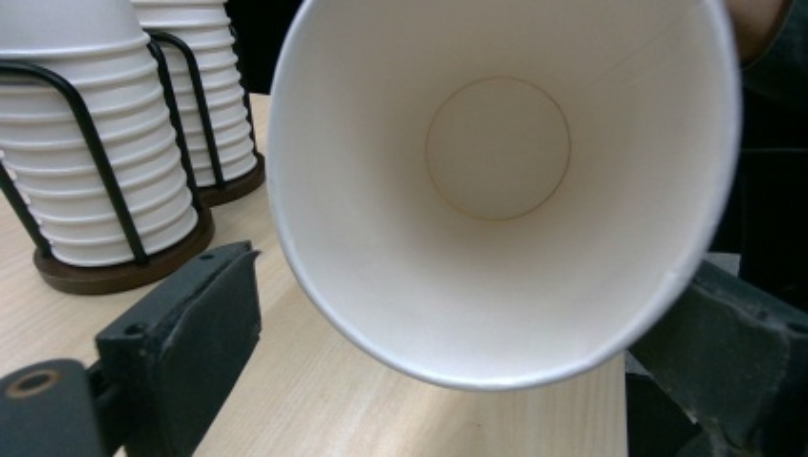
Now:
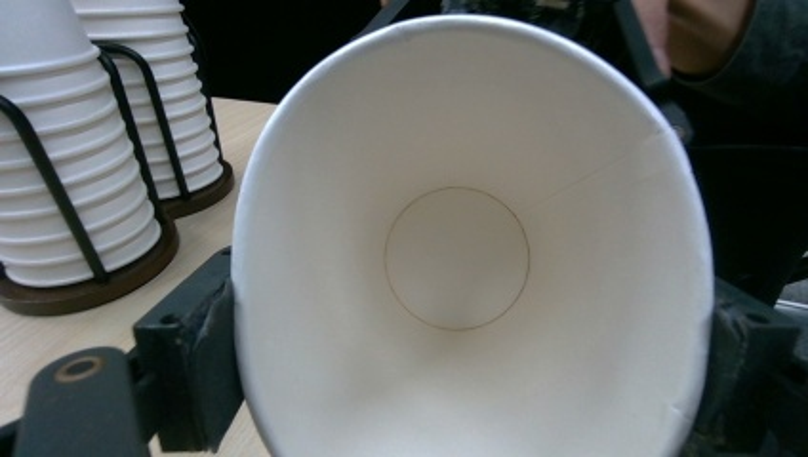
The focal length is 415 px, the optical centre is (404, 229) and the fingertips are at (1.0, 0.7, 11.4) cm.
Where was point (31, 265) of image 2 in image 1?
[76, 245]
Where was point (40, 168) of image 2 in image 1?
[92, 149]
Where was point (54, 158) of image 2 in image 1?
[104, 140]
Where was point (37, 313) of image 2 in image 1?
[80, 292]
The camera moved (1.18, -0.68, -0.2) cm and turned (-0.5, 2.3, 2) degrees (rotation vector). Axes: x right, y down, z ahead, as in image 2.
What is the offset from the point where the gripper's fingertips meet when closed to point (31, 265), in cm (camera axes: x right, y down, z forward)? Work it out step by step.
Match in image 1: (76, 245)
Lens distortion: small
Corrected for the turn = (76, 245) rotated by (0.5, -2.3, -2) degrees = (49, 254)
Shift in x = 49 - 31 = 18 px
Pixels from centre = 49 - 404 = -355 px
Depth = (focal length * move right - pixels from centre * move ahead) / shift = (415 * 1.18 - (-355) * (-0.2)) / 18 = (489.7 - 71) / 18 = 418.7 / 18 = 23.3 cm
Right of the camera ~ -21.2 cm
Down from the camera ~ 2.1 cm
Offset = (right, down, depth) - fingertips = (-21.2, 2.1, 23.3) - (1.0, 0.7, 11.4) = (-22.2, 1.4, 11.9) cm
Is that point where the fingertips would close? no
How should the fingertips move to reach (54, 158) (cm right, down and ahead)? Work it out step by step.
Match in image 1: (104, 140)
Lens distortion: small
Corrected for the turn = (104, 140) rotated by (0.5, -2.3, -2) degrees = (74, 145)
Shift in x = 74 - 54 = 20 px
Pixels from centre = 74 - 404 = -330 px
Depth = (focal length * move right - pixels from centre * move ahead) / shift = (415 * 1.18 - (-330) * (-0.2)) / 20 = (489.7 - 66) / 20 = 423.7 / 20 = 21.2 cm
Right of the camera ~ -18.1 cm
Down from the camera ~ -3.6 cm
Offset = (right, down, depth) - fingertips = (-18.1, -3.6, 21.2) - (1.0, 0.7, 11.4) = (-19.1, -4.3, 9.8) cm
Is that point where the fingertips would close? no
